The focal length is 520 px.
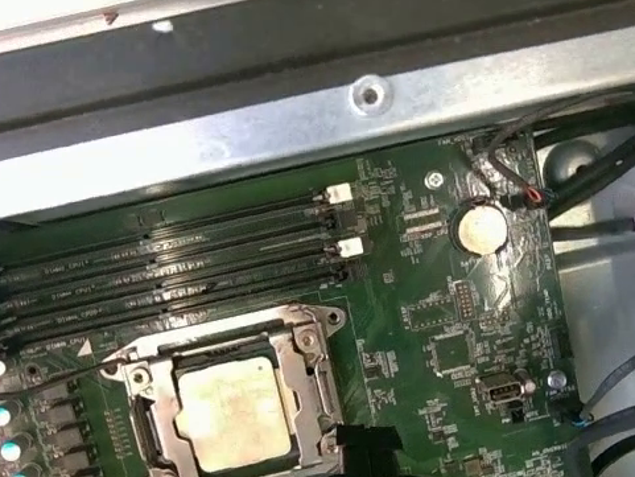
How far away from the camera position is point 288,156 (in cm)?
6.6

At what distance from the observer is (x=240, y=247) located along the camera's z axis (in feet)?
0.704

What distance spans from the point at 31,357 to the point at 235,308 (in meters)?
0.088

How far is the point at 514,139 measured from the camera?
207 mm

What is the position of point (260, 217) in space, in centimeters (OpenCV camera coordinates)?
(-2.3, -0.8, 21.4)

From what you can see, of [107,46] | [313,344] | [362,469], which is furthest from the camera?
[313,344]

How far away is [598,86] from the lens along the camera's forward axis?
66 millimetres

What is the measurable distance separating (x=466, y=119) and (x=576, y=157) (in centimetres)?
19.2

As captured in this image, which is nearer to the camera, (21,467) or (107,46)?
(107,46)

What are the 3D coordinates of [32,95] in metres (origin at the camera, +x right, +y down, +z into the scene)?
(-0.034, -0.017, 0.063)

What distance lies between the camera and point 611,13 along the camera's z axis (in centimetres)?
6.4

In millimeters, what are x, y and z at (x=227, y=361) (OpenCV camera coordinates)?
(-36, 50, 213)

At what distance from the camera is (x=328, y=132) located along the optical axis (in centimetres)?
6.5

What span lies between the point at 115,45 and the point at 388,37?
0.106ft

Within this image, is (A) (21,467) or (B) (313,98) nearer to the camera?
(B) (313,98)

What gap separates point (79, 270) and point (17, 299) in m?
0.027

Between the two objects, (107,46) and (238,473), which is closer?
(107,46)

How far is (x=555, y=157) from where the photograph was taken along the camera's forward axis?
231 millimetres

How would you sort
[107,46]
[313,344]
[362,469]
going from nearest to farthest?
1. [107,46]
2. [362,469]
3. [313,344]

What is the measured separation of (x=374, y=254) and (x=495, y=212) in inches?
2.06

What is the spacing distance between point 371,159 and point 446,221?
1.60 inches

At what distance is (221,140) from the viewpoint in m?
0.065

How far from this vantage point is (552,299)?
0.720ft
